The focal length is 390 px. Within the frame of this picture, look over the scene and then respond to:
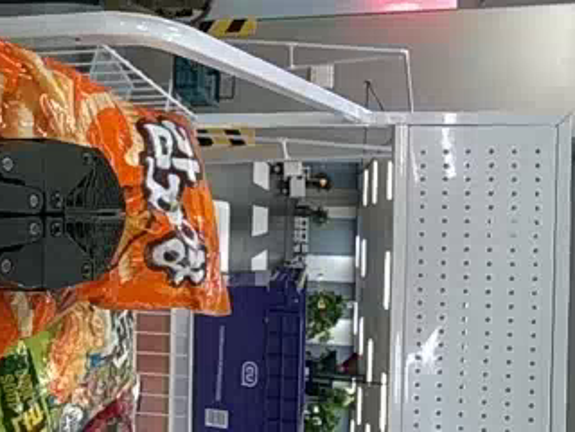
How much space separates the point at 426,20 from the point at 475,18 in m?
0.23

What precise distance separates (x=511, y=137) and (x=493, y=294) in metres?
0.18

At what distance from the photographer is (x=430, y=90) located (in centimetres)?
204.8

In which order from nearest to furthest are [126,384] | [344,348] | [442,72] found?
1. [126,384]
2. [442,72]
3. [344,348]

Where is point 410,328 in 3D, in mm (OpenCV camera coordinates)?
(146, 134, 477)

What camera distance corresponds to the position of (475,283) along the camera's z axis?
1.548ft

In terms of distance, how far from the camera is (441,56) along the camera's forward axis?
2.04 meters

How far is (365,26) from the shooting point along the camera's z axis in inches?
82.36

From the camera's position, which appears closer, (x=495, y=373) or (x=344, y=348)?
(x=495, y=373)

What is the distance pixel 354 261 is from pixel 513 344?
28.657ft

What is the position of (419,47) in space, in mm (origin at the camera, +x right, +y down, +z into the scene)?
(677, -868, 2057)

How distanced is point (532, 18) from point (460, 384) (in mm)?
2176

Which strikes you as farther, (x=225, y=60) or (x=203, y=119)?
(x=203, y=119)

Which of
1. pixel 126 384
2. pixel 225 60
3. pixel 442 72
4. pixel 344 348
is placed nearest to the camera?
pixel 225 60

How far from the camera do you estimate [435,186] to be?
18.64 inches

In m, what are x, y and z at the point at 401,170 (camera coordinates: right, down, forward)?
(0.134, -0.054, 0.474)

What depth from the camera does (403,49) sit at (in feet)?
6.76

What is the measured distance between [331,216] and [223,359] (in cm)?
807.0

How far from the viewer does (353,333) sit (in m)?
8.70

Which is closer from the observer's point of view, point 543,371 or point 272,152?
point 543,371

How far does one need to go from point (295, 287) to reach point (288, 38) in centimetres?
155.1

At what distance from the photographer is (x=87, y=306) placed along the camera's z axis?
1.143ft

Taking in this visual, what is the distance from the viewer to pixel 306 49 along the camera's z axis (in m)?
2.10
